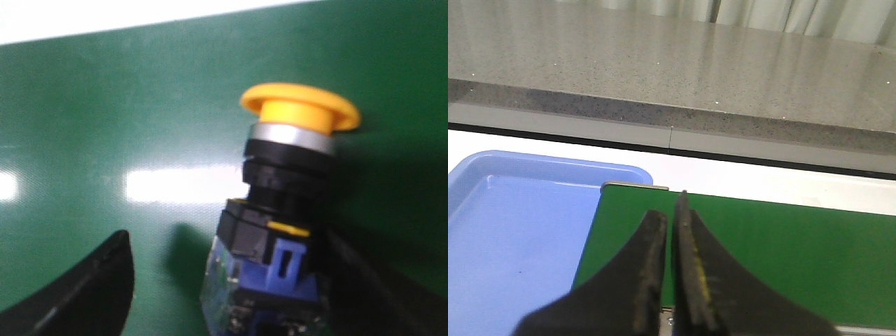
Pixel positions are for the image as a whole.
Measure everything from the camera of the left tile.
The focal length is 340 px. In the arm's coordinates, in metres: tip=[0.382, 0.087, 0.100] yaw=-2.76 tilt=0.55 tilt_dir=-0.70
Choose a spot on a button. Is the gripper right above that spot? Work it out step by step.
Button: at (280, 224)
Where the gripper would land: (230, 254)
Error right in the image ~ 0.021 m
Error up in the image ~ 0.011 m
Image right, in the arm's axes = (cos(yaw), sin(yaw)) = (cos(-2.76), sin(-2.76)) = (-0.928, -0.372)
Image up, in the arm's axes = (-sin(yaw), cos(yaw)) = (0.372, -0.928)
Move = error right * image right + error up * image up = 0.021 * (-0.928, -0.372) + 0.011 * (0.372, -0.928) = (-0.015, -0.018) m
Goal = tip + move = (0.382, 0.087) + (-0.015, -0.018) = (0.367, 0.069) m
Distance to move = sqrt((-0.015)**2 + (-0.018)**2) = 0.023 m
Lined up (within 0.02 m)? 0.023 >= 0.02, so no
